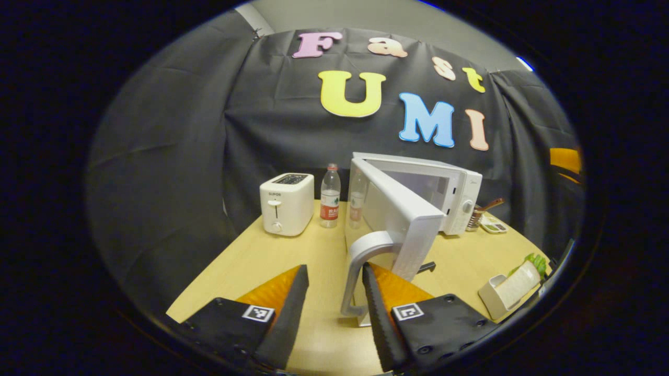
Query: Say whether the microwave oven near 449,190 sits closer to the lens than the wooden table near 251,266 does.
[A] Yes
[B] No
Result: B
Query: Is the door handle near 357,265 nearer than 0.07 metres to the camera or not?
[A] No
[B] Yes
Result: A
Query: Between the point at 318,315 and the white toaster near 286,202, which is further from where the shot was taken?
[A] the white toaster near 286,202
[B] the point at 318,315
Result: A
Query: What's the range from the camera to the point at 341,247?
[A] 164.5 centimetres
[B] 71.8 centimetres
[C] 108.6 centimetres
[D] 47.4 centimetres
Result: D
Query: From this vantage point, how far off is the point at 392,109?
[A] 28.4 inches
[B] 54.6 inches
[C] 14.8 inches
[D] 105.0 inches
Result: A
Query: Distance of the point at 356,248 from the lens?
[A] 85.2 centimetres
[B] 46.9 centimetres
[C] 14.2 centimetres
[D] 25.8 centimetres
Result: C
